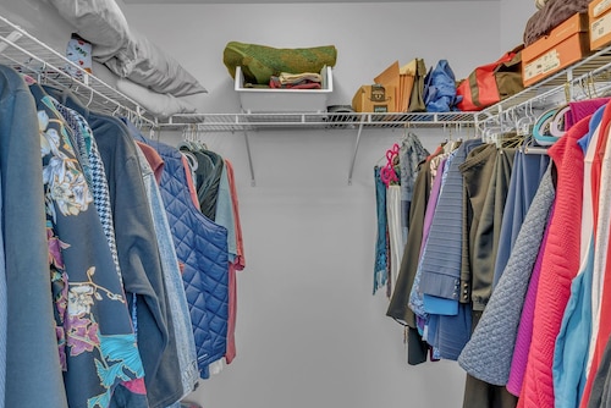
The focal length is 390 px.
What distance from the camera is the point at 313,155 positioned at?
2225 mm

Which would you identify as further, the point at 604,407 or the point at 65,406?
the point at 604,407

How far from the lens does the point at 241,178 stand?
2225mm

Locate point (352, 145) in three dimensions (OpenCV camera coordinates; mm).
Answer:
(263, -327, 2224)

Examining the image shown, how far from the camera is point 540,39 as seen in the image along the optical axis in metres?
1.30

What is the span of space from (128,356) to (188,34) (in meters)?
2.03

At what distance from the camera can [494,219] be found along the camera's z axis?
1098 millimetres

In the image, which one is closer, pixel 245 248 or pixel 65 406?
pixel 65 406

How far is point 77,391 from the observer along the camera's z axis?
0.58 meters

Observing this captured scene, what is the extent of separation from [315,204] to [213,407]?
4.28ft

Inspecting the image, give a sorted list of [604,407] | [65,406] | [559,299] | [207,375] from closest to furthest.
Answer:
[65,406] → [604,407] → [559,299] → [207,375]

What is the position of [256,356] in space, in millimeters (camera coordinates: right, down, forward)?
(-288, 879, 2232)

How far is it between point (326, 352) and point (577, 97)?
1703 mm

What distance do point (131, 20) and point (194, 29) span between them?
361 millimetres

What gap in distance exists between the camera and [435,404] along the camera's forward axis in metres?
2.23

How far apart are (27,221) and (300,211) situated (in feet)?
5.71

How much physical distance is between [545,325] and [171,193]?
104cm

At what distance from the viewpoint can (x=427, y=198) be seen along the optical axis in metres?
1.52

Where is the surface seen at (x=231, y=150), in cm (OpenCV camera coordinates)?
(-42, -30, 222)

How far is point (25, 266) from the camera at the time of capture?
523 millimetres

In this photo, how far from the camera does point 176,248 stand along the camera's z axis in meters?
1.24

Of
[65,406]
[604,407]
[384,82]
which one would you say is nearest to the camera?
[65,406]

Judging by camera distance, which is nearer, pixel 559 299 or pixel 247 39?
pixel 559 299
